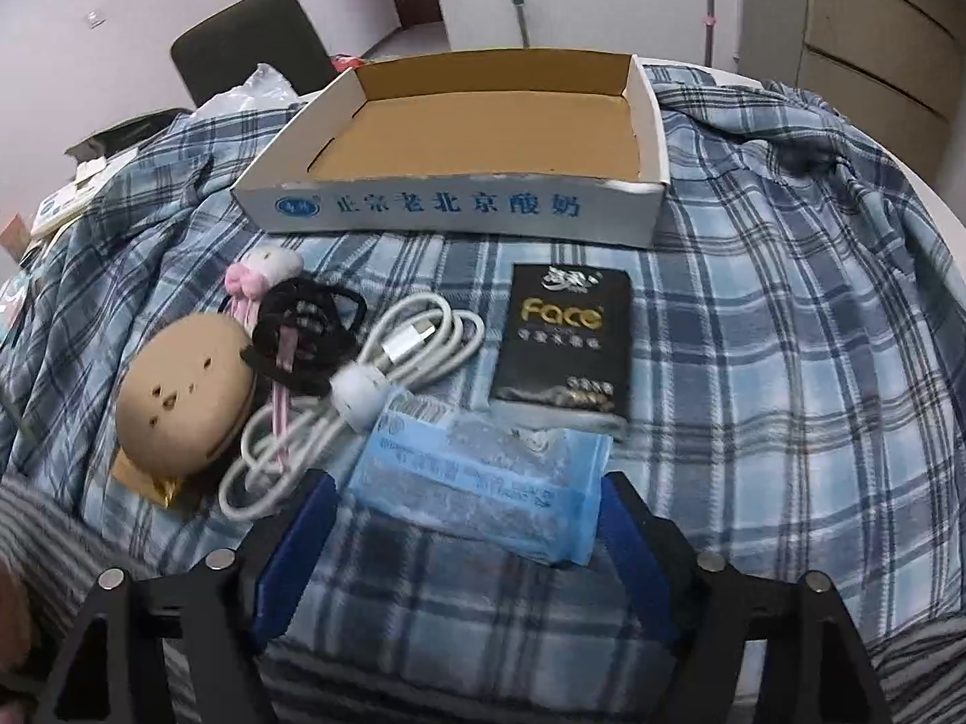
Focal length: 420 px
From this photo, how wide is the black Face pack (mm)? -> 46 mm
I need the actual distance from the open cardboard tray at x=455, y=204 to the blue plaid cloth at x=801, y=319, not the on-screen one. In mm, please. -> 176 mm
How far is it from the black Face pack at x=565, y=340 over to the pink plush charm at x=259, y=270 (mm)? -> 154 mm
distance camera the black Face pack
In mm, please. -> 143 mm
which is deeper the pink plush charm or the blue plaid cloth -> the pink plush charm
